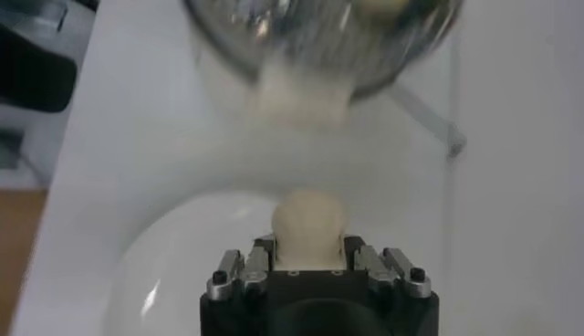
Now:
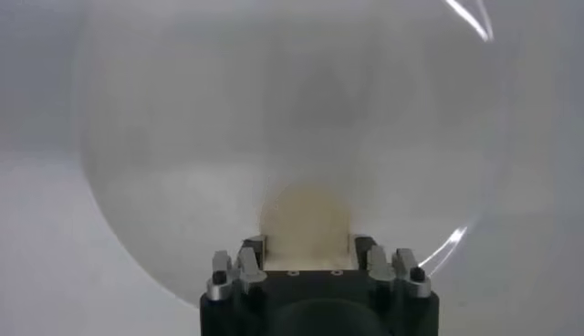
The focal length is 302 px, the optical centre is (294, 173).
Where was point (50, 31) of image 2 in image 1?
[117, 234]
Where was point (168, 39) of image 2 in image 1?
[179, 244]
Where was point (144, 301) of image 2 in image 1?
out of view
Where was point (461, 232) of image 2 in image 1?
out of view
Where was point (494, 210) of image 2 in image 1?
out of view
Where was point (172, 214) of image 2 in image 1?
out of view
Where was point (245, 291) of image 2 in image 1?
on the gripper
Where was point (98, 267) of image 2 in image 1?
out of view
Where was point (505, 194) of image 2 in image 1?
out of view
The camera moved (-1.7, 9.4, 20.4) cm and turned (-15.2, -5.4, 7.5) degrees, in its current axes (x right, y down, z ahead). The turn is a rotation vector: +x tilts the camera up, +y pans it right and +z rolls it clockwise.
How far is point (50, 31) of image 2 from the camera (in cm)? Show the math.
Match in image 1: (117, 234)
Lens distortion: small
Corrected for the turn = (117, 234) rotated by (15.2, 5.4, -7.5) degrees = (161, 171)
Disparity in y = 171 - 31 = 140 px
Pixels from centre = 171 - 173 = -2 px
Depth = (focal length * move down - pixels from centre * move ahead) / disparity = (302 * 9.4 - (-2) * 20.4) / 140 = (2838.8 - (-40.8)) / 140 = 2879.6 / 140 = 20.6 cm
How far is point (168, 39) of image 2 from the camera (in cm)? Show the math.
Match in image 1: (179, 244)
Lens distortion: small
Corrected for the turn = (179, 244) rotated by (15.2, 5.4, -7.5) degrees = (218, 174)
Disparity in y = 174 - 39 = 135 px
Pixels from centre = 174 - 173 = 1 px
Depth = (focal length * move down - pixels from centre * move ahead) / disparity = (302 * 9.4 - 1 * 20.4) / 135 = (2838.8 - 20.4) / 135 = 2818.4 / 135 = 20.9 cm
